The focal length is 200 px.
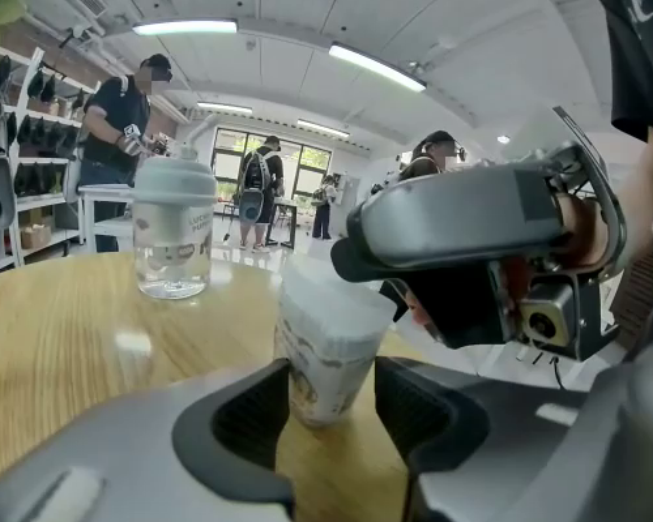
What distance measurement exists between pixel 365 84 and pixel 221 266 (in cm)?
369.0

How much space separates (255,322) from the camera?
0.633 feet

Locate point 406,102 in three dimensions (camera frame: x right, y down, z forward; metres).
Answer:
(1.354, -2.731, 2.688)

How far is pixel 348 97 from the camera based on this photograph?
3026mm

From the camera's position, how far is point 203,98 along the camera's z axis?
3182 millimetres

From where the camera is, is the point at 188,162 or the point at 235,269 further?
the point at 235,269

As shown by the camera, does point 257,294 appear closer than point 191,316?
No

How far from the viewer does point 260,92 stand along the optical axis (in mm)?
3106

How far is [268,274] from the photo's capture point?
33.0cm

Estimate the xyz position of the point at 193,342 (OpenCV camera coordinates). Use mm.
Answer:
(-113, 69, 143)

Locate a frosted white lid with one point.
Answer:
[332, 306]

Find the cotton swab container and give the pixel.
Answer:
[327, 369]

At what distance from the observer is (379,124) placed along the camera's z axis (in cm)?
386.0

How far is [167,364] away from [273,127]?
607.3 cm

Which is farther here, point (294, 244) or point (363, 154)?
point (363, 154)

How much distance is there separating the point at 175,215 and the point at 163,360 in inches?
5.37

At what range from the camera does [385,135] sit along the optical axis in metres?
4.003

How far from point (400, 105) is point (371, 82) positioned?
28.84 inches

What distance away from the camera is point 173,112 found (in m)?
3.347
